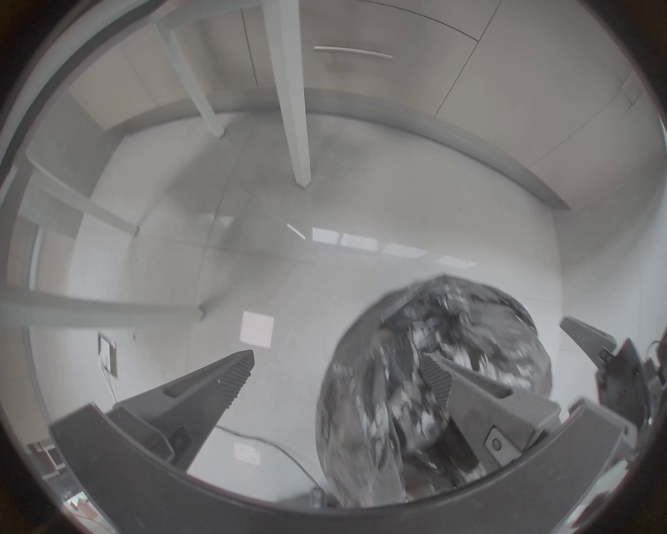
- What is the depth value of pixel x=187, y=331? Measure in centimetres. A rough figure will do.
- about 31 cm
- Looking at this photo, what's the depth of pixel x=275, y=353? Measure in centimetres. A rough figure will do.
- about 32 cm
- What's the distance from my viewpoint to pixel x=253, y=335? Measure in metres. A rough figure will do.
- about 0.32 m
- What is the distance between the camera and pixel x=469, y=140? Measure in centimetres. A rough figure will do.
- about 40 cm
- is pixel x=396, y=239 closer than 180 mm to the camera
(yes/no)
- no
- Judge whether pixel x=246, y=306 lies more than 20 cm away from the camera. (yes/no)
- yes
